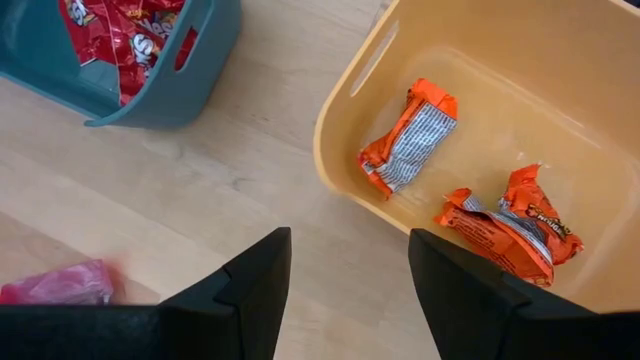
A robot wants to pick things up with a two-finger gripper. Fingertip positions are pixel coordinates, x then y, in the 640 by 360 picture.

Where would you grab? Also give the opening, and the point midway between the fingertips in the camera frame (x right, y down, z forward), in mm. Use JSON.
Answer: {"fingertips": [[489, 276], [516, 145]], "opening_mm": 86, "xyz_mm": [116, 18, 207]}

